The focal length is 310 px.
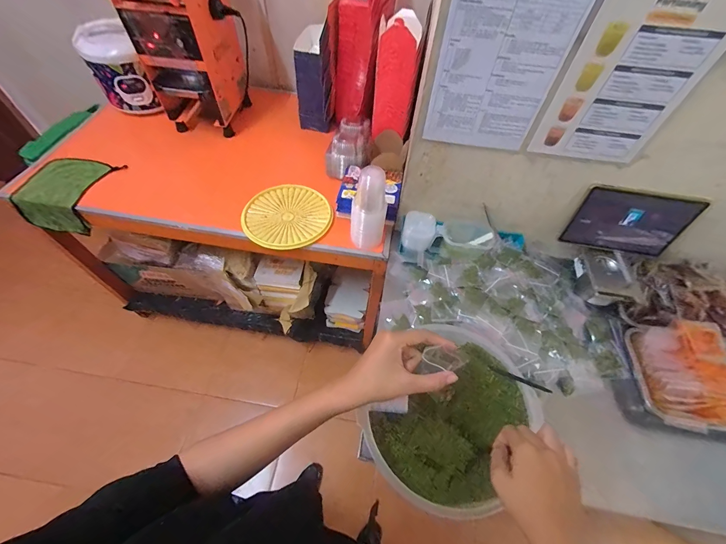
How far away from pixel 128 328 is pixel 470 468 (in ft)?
5.573

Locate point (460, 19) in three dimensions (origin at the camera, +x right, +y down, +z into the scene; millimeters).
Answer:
(159, -410, 508)

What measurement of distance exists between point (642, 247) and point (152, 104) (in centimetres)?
165.0

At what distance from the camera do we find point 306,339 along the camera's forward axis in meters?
1.485

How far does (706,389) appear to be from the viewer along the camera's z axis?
2.102 feet

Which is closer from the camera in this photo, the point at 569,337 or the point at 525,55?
the point at 525,55

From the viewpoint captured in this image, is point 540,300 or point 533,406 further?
point 540,300

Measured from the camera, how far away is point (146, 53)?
913mm

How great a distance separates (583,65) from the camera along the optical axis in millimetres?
535

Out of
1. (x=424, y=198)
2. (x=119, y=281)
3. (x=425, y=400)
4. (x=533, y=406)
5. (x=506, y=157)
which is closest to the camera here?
(x=533, y=406)

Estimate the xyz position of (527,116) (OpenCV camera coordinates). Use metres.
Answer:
(0.323, -0.305, 0.616)

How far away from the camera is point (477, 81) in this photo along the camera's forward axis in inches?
22.87

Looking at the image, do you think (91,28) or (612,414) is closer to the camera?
(612,414)

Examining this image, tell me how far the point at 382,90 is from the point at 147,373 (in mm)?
1674

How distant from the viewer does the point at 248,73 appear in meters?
1.137

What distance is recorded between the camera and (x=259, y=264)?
119.6cm

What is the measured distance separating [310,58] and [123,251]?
3.464 feet

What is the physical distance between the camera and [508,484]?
0.338 m

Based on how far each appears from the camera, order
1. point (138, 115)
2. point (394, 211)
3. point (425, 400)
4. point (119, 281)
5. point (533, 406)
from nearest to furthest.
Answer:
point (533, 406), point (425, 400), point (394, 211), point (138, 115), point (119, 281)

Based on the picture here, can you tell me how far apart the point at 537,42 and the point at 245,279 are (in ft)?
3.536

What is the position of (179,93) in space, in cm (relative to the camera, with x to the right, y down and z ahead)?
(-63.4, -61.6, 108.1)

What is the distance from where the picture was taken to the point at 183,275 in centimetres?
133.3

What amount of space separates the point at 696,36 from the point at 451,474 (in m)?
0.752
